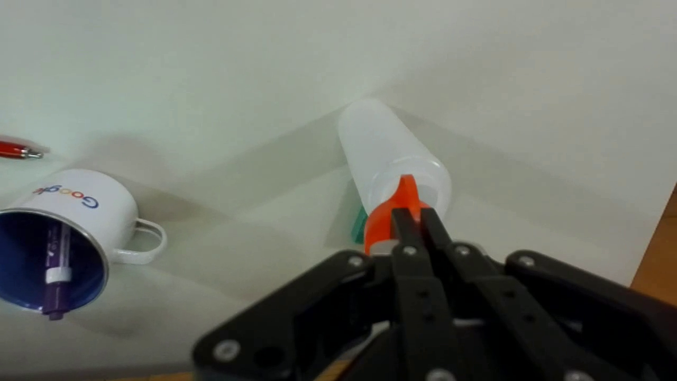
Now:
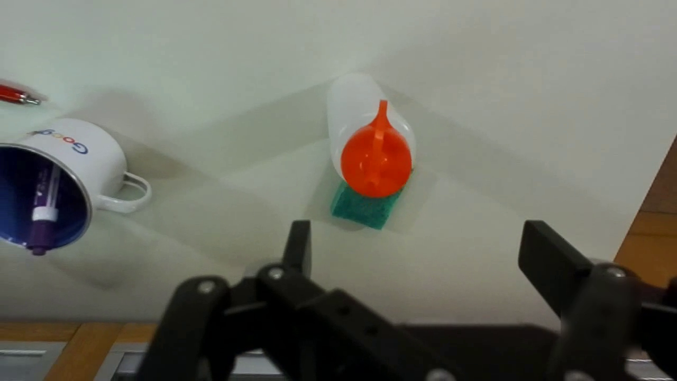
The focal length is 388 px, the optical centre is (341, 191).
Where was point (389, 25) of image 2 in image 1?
[401, 44]
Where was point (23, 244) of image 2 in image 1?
[39, 309]
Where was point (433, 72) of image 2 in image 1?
[450, 88]
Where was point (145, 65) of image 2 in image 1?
[150, 108]
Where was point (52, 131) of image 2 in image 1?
[59, 187]
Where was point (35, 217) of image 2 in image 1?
[48, 279]
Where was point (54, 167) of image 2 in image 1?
[63, 225]
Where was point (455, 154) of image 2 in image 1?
[476, 168]
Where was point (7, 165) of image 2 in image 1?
[14, 227]
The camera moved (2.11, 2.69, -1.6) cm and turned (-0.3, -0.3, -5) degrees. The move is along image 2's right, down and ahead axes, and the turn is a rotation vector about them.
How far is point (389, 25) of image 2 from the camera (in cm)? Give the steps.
In image 1: (401, 44)
Lens distortion: small
With the camera's turn undone = (401, 44) rotated by (0.3, 0.3, 5) degrees = (416, 47)
Parallax in x = 416 - 389 = 27 px
Pixels from centre = 416 - 341 = 75 px
Depth = (focal length · move right - pixels from centre · move ahead) / parallax = (388 · 2.11 - 75 · (-1.6)) / 27 = (818.68 - (-120)) / 27 = 938.68 / 27 = 34.8 cm
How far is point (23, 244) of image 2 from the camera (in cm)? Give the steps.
In image 1: (39, 309)
Lens distortion: small
With the camera's turn undone = (39, 309) rotated by (0.3, 0.3, 5) degrees = (34, 280)
Parallax in y = 280 - 244 = 36 px
Pixels from centre = 280 - 191 = 89 px
Depth = (focal length · move down - pixels from centre · move ahead) / parallax = (388 · 2.69 - 89 · (-1.6)) / 36 = (1043.72 - (-142.4)) / 36 = 1186.12 / 36 = 32.9 cm
